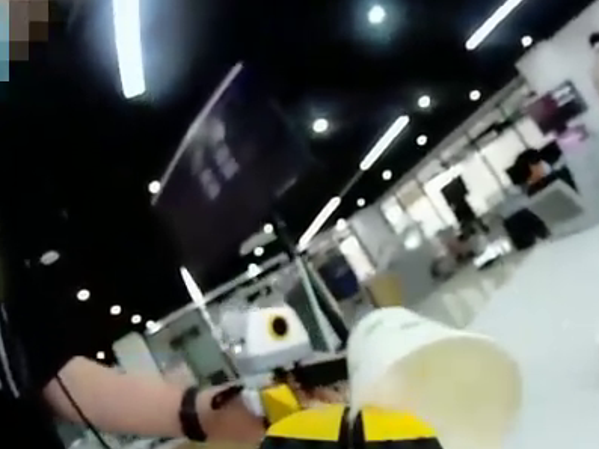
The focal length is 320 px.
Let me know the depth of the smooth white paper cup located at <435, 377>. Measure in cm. 9.8 cm
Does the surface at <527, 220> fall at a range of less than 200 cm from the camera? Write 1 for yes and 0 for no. 0
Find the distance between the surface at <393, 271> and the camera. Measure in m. 5.365 m
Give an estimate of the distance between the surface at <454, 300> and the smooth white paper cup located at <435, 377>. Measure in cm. 446.8 cm
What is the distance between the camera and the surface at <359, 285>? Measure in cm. 560.9 cm
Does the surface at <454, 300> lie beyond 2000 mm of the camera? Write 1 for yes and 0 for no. 1
